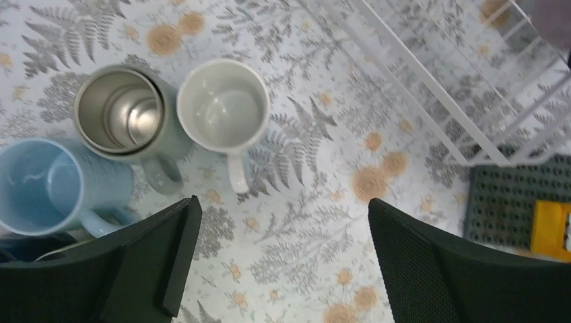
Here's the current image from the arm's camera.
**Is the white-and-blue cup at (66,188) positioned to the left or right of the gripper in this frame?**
left

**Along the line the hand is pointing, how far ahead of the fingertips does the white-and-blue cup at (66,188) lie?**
11.4 cm

